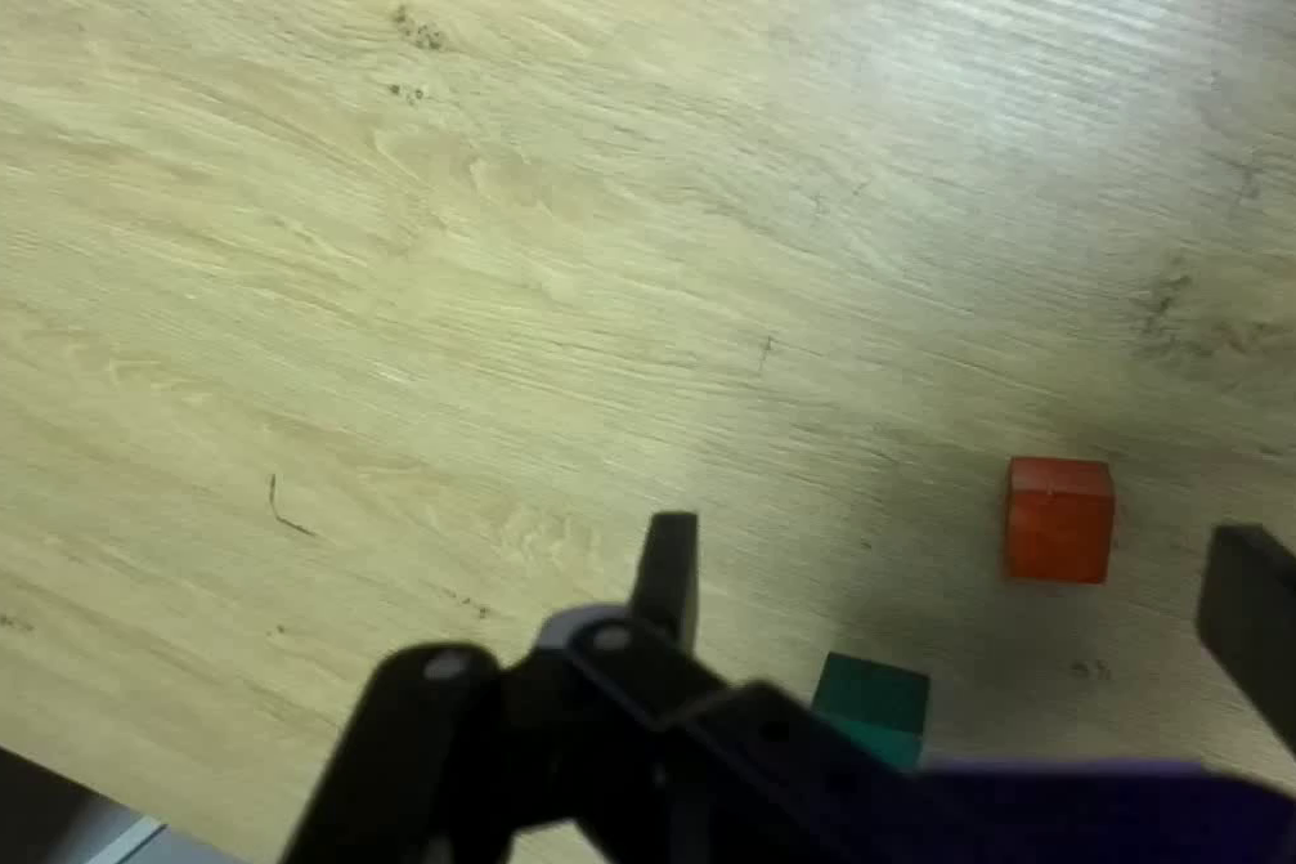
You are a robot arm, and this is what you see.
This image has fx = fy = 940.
What's the actual width across the red cube near (1059, 506) (cm)? Digits only. -> 3.9
If I'm looking through this camera, how far away is the red cube near (1059, 506) (cm)? Digits only. -> 36.4
